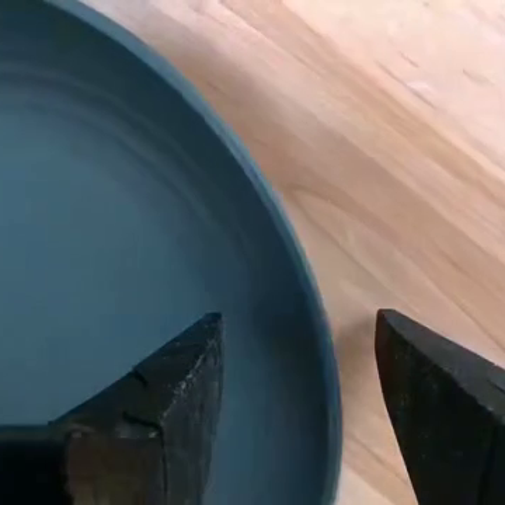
**Question:** Please check if the fingers are aligned to the dark grey plate seen at (42, 216) within 4 cm. Write 1 for yes and 0 for no.
**Answer:** 0

**Question:** After a 1 cm push forward along its pointing axis, is the end effector still shy of the dark grey plate seen at (42, 216)? Write 1 for yes and 0 for no.
**Answer:** 1

